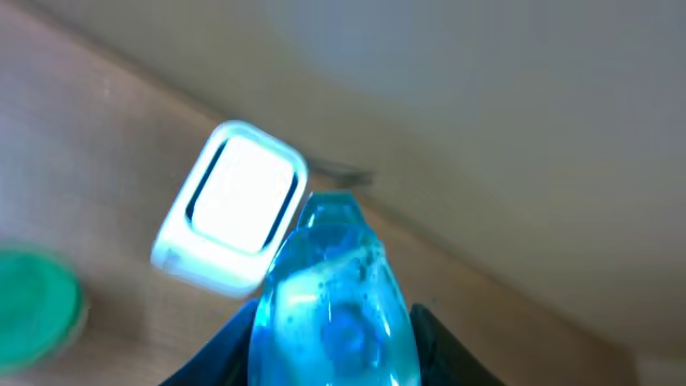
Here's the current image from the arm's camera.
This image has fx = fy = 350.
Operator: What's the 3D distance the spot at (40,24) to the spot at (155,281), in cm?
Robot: Somewhere around 27 cm.
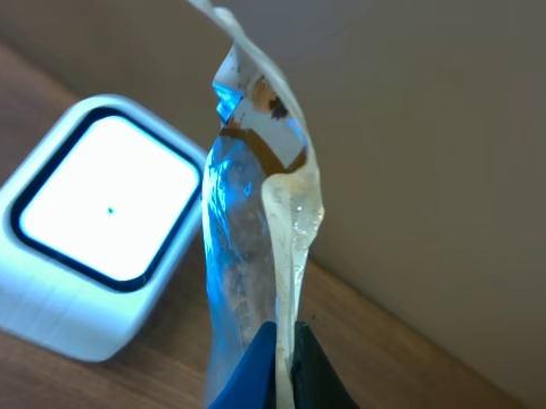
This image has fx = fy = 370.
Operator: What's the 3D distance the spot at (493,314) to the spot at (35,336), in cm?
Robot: Somewhere around 39 cm.
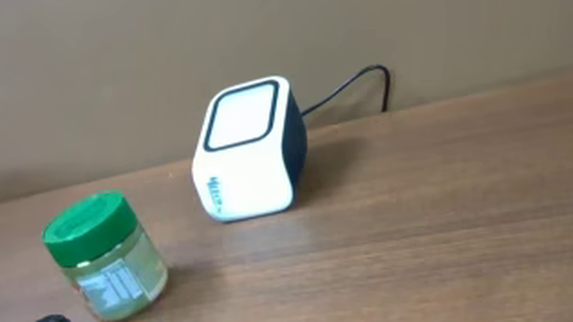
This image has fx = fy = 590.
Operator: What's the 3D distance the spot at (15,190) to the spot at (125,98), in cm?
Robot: Somewhere around 24 cm.
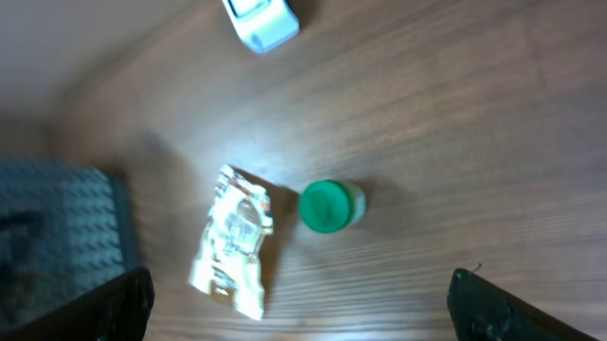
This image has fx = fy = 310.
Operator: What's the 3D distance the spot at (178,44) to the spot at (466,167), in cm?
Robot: Somewhere around 58 cm.
